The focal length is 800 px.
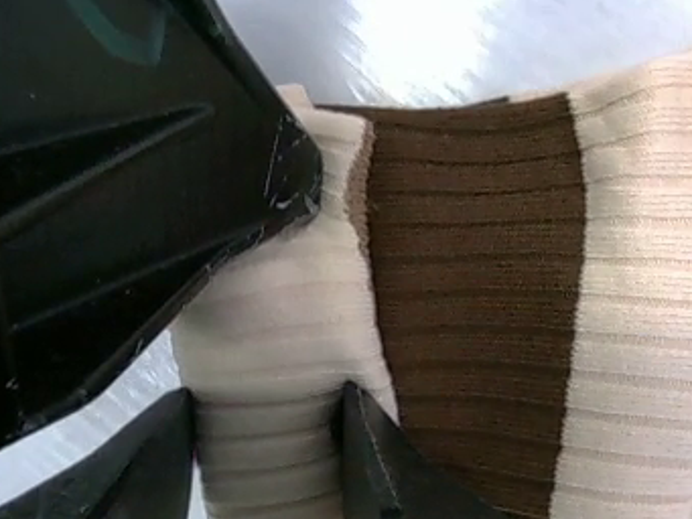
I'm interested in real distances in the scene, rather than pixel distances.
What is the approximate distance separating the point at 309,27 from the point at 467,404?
0.252 ft

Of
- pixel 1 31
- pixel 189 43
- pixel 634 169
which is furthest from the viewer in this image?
pixel 634 169

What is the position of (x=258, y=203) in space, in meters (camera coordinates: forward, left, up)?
(0.122, 0.013, 0.008)

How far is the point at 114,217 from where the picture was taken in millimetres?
97

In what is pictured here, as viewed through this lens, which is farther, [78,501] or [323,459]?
[323,459]

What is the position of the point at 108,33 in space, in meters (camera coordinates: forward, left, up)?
(0.090, 0.027, 0.025)

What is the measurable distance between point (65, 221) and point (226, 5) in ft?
0.269

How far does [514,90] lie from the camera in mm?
150

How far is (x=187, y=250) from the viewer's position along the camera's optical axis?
110 mm

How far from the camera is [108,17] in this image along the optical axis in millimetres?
89

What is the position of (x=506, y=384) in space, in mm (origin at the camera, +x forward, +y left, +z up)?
(137, -27, -21)

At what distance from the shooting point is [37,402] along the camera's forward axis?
3.20 inches

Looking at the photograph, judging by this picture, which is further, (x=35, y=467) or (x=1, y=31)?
(x=35, y=467)

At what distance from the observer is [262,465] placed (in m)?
0.142

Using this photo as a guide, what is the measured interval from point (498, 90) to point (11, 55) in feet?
0.310

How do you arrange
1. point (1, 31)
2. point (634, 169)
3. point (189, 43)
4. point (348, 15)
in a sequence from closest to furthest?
point (1, 31), point (189, 43), point (634, 169), point (348, 15)

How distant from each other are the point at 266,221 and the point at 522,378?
51mm

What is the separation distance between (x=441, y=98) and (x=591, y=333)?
0.170ft

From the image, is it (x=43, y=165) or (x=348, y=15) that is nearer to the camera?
(x=43, y=165)

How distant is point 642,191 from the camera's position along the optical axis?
13.1 centimetres

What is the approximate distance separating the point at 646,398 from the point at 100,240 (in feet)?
0.291

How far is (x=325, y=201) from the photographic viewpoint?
5.46 inches

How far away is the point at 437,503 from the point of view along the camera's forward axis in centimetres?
9.1
